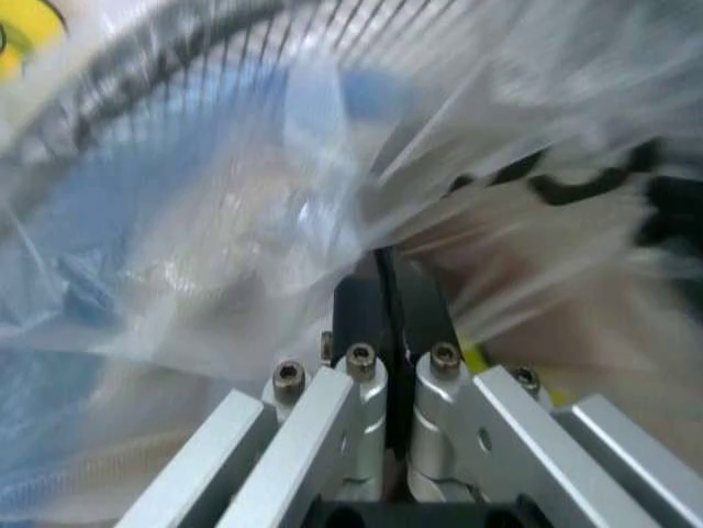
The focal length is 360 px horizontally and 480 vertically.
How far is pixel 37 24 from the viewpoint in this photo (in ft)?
0.55

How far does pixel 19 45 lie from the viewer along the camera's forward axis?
168 mm
